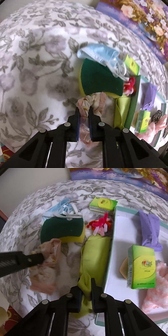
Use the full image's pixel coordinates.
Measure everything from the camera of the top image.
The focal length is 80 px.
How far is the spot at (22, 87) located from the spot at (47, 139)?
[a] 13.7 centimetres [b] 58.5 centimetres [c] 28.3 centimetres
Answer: [a] 13.7 centimetres
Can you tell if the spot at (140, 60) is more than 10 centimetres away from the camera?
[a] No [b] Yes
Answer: [b] Yes
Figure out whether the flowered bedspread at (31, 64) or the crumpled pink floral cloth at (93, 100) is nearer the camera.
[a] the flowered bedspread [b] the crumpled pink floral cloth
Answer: [b] the crumpled pink floral cloth
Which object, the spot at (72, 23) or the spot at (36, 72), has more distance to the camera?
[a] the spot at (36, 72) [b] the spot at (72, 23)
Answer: [b] the spot at (72, 23)
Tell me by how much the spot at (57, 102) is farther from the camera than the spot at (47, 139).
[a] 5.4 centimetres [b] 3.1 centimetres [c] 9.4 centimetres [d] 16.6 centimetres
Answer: [c] 9.4 centimetres
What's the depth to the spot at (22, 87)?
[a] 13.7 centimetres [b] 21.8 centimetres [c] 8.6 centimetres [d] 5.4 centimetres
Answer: [a] 13.7 centimetres
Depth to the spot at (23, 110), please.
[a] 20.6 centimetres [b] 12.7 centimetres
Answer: [b] 12.7 centimetres
